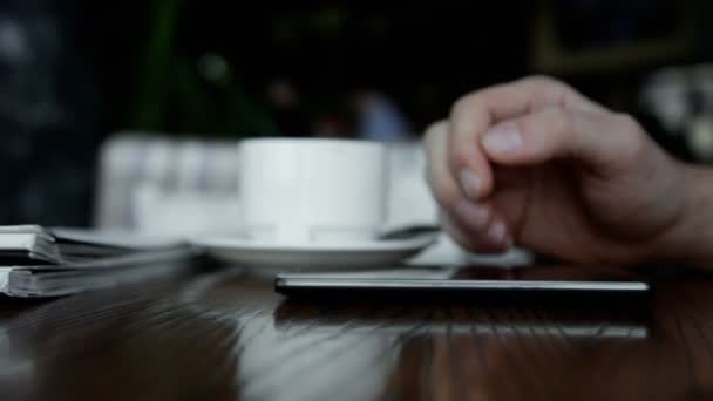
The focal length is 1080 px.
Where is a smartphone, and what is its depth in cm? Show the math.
Location: (464, 283)
Edge pixels: (274, 283), (647, 283)
Apparent size = 647 - 274 = 373 px
Physical size ≈ 15.7 cm
Depth = focal length * physical size / apparent size = 1080 * 15.7 / 373 = 45.5 cm
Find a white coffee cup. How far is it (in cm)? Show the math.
Location: (312, 189)
Edge pixels: (239, 189), (385, 190)
Apparent size = sqrt((385 - 239)^2 + (190 - 189)^2) = 146 px
Physical size ≈ 8.4 cm
Depth = focal length * physical size / apparent size = 1080 * 8.4 / 146 = 62.1 cm
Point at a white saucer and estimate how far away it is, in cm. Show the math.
Location: (314, 252)
Edge pixels: (192, 243), (434, 240)
Apparent size = sqrt((434 - 192)^2 + (243 - 240)^2) = 242 px
Physical size ≈ 13.1 cm
Depth = focal length * physical size / apparent size = 1080 * 13.1 / 242 = 58.5 cm
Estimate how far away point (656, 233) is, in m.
0.63
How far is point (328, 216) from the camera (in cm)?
62.3
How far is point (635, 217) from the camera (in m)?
0.62
